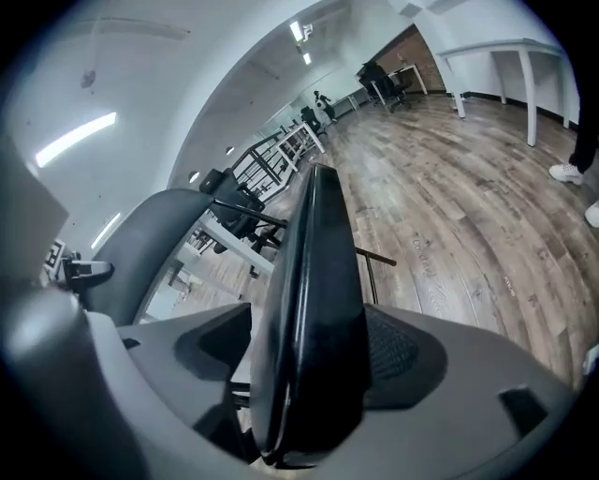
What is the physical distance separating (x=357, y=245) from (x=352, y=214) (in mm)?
303

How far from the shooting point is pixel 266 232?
145.6 cm

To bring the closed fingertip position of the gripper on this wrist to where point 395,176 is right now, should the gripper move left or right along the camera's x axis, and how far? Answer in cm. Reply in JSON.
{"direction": "right", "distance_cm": 76.1}

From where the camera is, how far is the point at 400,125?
146.9 centimetres

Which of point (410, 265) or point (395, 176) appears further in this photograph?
point (395, 176)

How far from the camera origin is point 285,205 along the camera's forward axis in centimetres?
207.9

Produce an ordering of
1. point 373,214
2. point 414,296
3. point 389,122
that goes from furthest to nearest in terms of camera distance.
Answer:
point 389,122, point 373,214, point 414,296

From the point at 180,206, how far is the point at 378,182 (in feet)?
4.34

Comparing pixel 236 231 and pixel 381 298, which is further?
pixel 236 231

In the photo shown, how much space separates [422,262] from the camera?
0.53m

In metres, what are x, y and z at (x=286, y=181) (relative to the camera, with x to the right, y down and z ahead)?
(-0.309, -1.121, 2.757)

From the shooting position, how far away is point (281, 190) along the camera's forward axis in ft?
9.10

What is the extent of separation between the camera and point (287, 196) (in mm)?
2301

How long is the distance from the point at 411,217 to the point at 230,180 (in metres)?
1.70

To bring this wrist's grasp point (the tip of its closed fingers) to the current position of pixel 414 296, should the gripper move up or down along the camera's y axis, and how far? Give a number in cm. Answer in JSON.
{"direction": "down", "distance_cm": 19.7}

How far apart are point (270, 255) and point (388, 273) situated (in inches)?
44.05

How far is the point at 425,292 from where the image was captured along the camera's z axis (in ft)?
1.49

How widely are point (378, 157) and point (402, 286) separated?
1360 millimetres

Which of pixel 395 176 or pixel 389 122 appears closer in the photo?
pixel 395 176

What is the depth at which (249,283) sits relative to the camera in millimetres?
1365

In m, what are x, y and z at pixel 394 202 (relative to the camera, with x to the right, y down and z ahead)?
(0.622, -0.233, 0.842)

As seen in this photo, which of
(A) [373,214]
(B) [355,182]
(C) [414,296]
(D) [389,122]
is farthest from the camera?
(D) [389,122]

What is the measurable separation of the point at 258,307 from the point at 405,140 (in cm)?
222.4

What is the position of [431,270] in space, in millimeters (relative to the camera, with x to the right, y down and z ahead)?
(565, 147, 480)

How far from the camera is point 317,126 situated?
4130mm

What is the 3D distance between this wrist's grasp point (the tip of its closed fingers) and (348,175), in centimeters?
160.8

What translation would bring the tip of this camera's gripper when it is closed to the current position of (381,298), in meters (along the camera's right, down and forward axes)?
(0.367, 0.228, 0.458)
